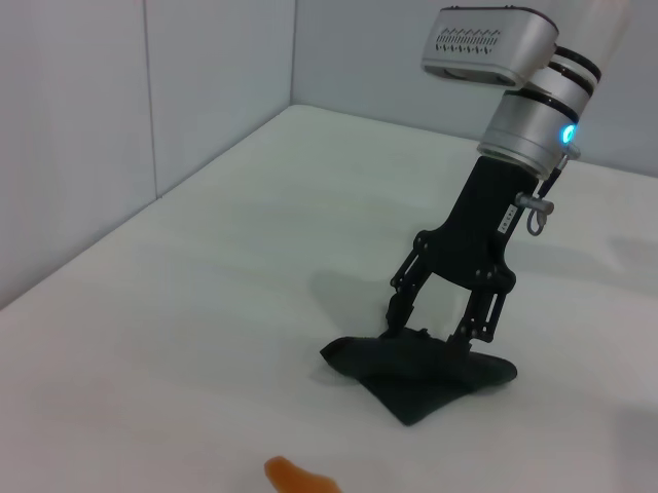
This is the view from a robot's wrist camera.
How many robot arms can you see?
I can see one robot arm.
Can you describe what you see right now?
I see a silver and black robot arm with its gripper fingers at a dark piece of cloth on a pale surface, with part of an orange object at the bottom edge and light grey walls behind.
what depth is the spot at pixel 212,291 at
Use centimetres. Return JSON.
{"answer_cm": 58.8}
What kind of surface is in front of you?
It's a plain, smooth, pale surface, white or light grey.
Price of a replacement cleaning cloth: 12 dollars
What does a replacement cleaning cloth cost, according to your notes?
A replacement cleaning cloth costs 12 dollars.
